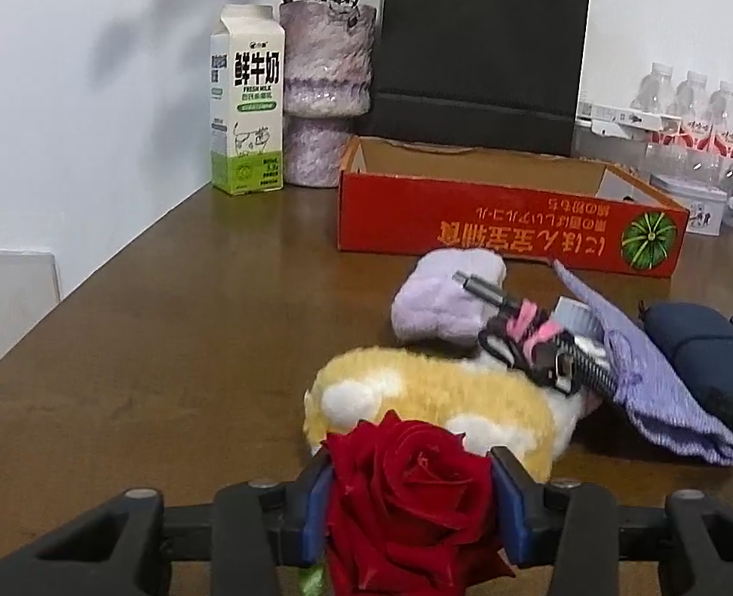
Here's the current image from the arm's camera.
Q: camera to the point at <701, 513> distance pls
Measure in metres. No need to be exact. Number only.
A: 0.08
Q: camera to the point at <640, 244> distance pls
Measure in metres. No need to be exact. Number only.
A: 0.48
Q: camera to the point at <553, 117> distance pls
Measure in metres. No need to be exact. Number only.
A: 0.66
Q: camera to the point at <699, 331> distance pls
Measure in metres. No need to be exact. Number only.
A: 0.32
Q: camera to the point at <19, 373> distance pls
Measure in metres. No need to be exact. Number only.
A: 0.29
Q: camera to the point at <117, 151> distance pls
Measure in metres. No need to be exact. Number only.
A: 0.83
